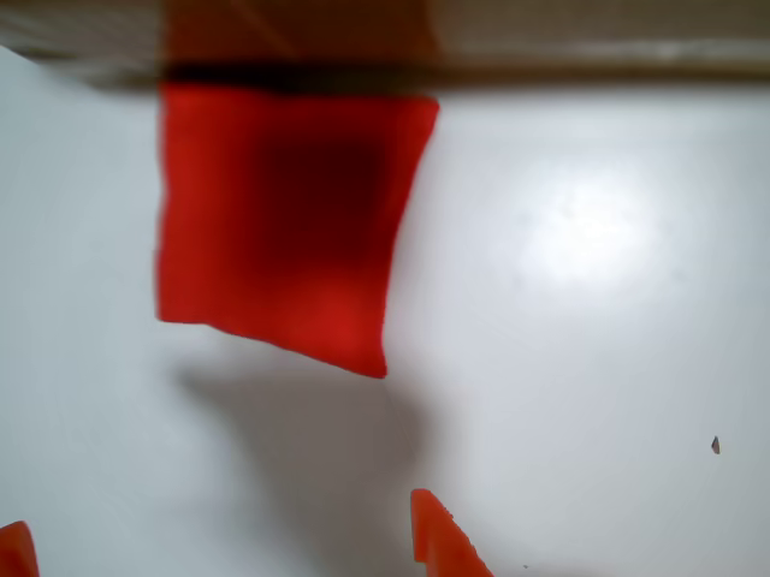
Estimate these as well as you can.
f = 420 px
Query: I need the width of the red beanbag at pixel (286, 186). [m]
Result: about 0.08 m
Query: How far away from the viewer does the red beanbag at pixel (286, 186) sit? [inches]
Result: about 5 in
